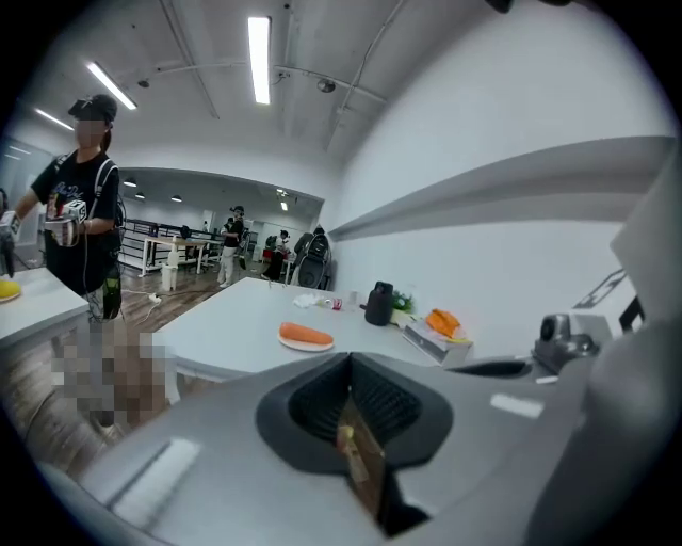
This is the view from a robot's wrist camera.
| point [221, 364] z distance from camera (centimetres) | 27.8 |
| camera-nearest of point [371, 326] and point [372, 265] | point [371, 326] |
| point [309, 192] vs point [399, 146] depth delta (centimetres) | 171.4 |
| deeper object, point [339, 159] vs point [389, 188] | point [339, 159] |
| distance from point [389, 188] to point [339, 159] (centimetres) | 244.7 |
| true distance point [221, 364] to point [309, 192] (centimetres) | 300.8 |
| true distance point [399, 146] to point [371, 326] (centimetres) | 131.2 |
